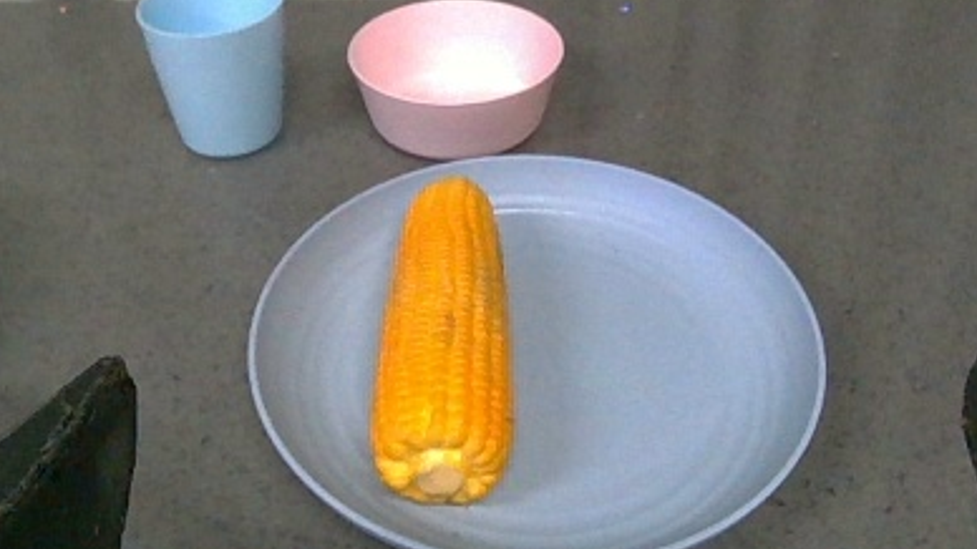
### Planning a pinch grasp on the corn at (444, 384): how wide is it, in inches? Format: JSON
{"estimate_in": 1.9}

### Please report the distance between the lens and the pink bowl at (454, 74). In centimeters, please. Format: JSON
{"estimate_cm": 59.8}

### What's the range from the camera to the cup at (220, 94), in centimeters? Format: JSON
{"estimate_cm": 51.6}

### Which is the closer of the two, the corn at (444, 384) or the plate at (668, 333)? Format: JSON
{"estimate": "corn"}

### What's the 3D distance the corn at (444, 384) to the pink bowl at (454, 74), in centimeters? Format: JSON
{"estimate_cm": 28.2}

